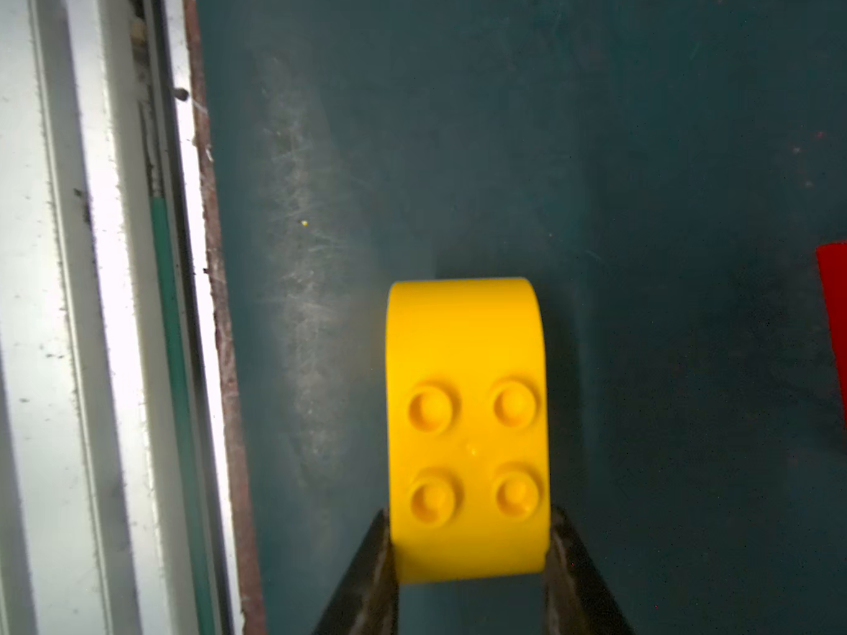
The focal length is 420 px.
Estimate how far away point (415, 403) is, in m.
0.084
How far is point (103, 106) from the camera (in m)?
0.118
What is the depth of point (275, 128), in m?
0.120
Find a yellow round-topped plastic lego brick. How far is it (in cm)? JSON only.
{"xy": [468, 423], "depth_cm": 8.4}
